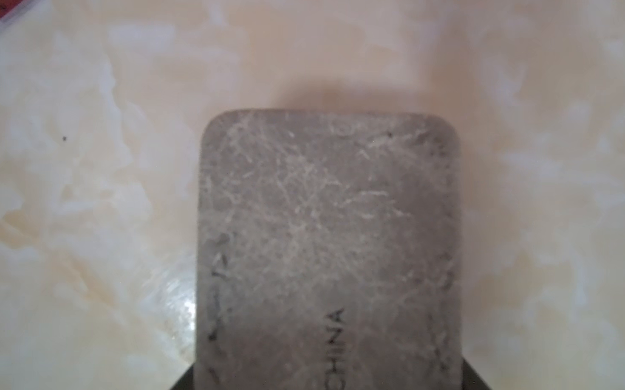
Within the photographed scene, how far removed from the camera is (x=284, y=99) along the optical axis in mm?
106

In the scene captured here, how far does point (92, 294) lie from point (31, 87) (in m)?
0.074

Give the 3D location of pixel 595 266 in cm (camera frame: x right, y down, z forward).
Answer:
(10.7, 2.5, 10.2)

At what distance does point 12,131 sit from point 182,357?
0.099 metres

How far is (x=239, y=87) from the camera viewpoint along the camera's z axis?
10.7cm

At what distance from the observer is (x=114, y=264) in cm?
10.9

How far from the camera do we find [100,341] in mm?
110

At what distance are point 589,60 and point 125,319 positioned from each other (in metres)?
0.195

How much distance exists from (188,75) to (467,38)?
104 mm

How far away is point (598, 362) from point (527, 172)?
0.073 metres

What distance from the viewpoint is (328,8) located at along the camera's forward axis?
0.345ft

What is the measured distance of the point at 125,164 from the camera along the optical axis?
109 millimetres

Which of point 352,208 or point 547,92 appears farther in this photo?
point 547,92

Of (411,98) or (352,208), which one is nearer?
(352,208)

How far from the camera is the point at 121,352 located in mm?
109

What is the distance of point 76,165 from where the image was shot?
0.109 m

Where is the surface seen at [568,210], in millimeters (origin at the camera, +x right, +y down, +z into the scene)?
(96, 5, 102)

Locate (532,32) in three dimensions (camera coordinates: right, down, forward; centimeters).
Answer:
(8.2, -5.7, 10.2)

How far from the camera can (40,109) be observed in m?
0.110

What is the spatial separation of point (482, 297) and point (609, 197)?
60 millimetres

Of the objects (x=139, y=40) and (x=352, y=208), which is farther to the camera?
(x=139, y=40)
